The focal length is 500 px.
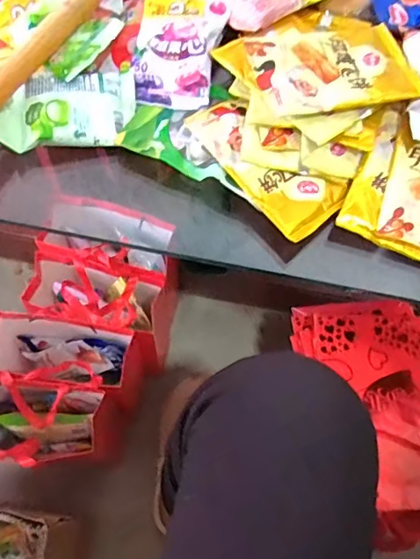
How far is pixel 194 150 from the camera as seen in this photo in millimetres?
483

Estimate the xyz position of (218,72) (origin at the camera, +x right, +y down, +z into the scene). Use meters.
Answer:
(0.008, -0.208, 0.526)

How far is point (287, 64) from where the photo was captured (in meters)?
0.48

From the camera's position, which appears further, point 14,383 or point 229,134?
point 14,383

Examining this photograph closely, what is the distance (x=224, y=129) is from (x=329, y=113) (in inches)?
3.75

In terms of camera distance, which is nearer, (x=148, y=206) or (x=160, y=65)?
(x=160, y=65)

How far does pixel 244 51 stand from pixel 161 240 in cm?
31.3

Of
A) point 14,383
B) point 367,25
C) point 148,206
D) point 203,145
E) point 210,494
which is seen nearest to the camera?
point 210,494

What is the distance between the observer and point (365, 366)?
706mm

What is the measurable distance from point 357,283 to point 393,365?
25.8cm

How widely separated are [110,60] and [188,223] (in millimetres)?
238

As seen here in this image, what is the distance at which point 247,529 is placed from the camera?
0.36m

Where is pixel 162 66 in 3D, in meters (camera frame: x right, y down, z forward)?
(-0.047, -0.209, 0.513)

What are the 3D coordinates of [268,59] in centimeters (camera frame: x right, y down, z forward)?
(5.3, -20.2, 48.4)

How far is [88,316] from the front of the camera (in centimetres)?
66.2

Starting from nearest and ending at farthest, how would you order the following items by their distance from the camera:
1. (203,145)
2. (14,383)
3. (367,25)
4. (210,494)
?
(210,494) < (203,145) < (367,25) < (14,383)

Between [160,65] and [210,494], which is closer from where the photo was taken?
[210,494]

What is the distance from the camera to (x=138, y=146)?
47.8cm

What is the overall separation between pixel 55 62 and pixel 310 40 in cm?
24.8

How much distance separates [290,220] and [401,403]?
368 mm

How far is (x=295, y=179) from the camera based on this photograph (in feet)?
1.56

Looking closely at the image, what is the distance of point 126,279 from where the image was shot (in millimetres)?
708

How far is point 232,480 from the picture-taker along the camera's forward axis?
37.4 cm
